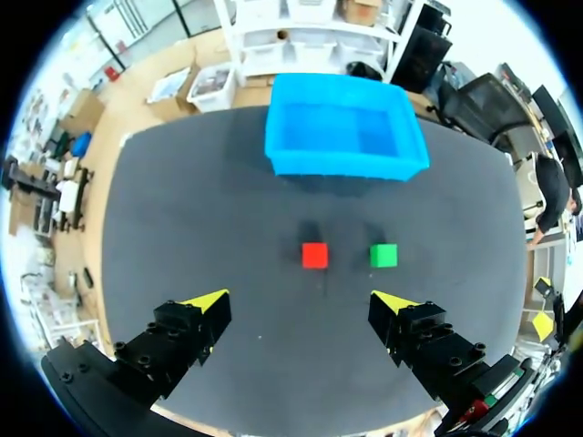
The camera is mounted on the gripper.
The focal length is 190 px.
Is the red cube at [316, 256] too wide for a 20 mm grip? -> Yes
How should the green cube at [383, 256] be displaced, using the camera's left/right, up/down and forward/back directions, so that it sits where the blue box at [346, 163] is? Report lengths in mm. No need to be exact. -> Left: 50 mm / up: 125 mm / forward: 3 mm
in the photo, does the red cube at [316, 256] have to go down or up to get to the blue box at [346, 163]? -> Up
